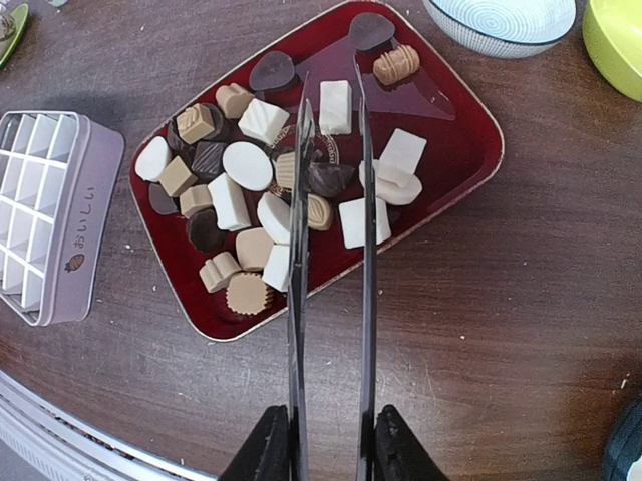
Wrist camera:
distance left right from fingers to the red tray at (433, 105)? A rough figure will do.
right by 7 centimetres

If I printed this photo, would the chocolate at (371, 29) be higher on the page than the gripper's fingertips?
yes

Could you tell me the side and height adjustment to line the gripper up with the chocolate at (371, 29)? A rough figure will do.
right by 3 centimetres, up by 14 centimetres

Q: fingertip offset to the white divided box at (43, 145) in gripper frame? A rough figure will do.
left by 28 centimetres, up by 7 centimetres, forward by 19 centimetres

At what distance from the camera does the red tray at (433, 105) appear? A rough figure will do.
21 centimetres

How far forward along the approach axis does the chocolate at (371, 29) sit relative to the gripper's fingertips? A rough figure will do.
19 centimetres

